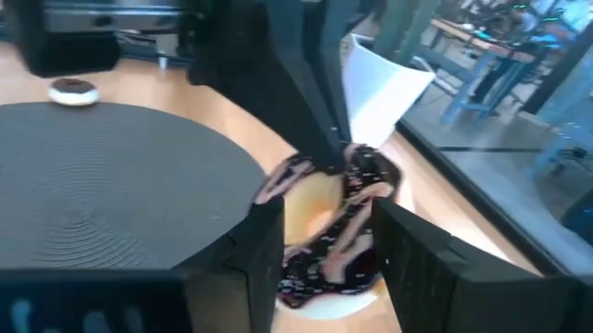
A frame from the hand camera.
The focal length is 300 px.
farthest of point (358, 43) and point (571, 42): Point (571, 42).
farthest of point (313, 101) and point (554, 153): Point (554, 153).
farthest of point (327, 252) and point (549, 198): Point (549, 198).
